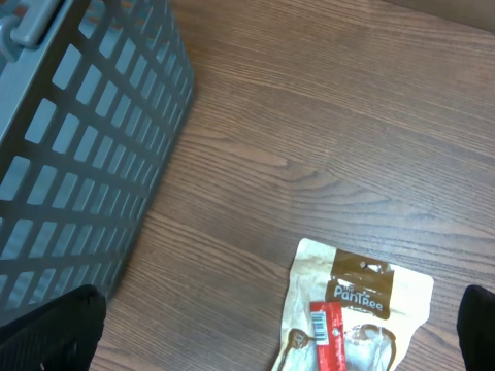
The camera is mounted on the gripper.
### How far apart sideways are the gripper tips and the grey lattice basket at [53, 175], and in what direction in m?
Measured left/right from the fingertips, the grey lattice basket at [53, 175] sits 0.144 m left.

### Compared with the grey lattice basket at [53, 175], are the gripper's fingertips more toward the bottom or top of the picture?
The gripper's fingertips are closer to the bottom edge than the grey lattice basket at [53, 175].

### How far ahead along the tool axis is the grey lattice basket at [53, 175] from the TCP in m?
Along where the gripper points, the separation between its tips and the grey lattice basket at [53, 175] is 0.125 m.

